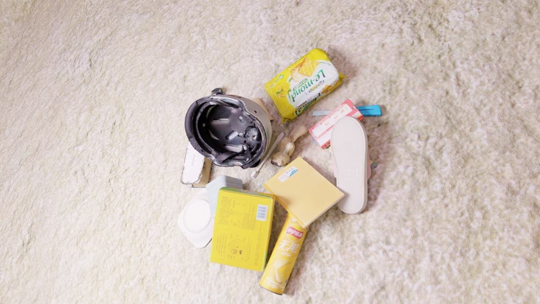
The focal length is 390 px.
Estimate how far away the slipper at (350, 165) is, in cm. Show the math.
Edge pixels: (345, 116), (357, 213)
Actual span across the view ≈ 27.3 cm
Span in the image = sqrt((357 - 345)^2 + (213 - 116)^2) = 98 px
Depth = focal length * actual span / span in the image = 390 * 27.3 / 98 = 108.6 cm
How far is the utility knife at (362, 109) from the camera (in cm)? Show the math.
Edge pixels: (312, 113), (381, 110)
Actual span across the view ≈ 20.9 cm
Span in the image = sqrt((381 - 312)^2 + (113 - 110)^2) = 69 px
Depth = focal length * actual span / span in the image = 390 * 20.9 / 69 = 118.1 cm
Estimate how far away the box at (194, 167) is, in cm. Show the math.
Edge pixels: (190, 142), (183, 184)
Actual span across the view ≈ 14.4 cm
Span in the image = sqrt((190 - 183)^2 + (184 - 142)^2) = 43 px
Depth = focal length * actual span / span in the image = 390 * 14.4 / 43 = 130.6 cm
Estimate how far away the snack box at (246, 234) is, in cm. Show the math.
Edge pixels: (247, 190), (235, 267)
Actual span across the view ≈ 21.6 cm
Span in the image = sqrt((247 - 235)^2 + (267 - 190)^2) = 78 px
Depth = focal length * actual span / span in the image = 390 * 21.6 / 78 = 108.0 cm
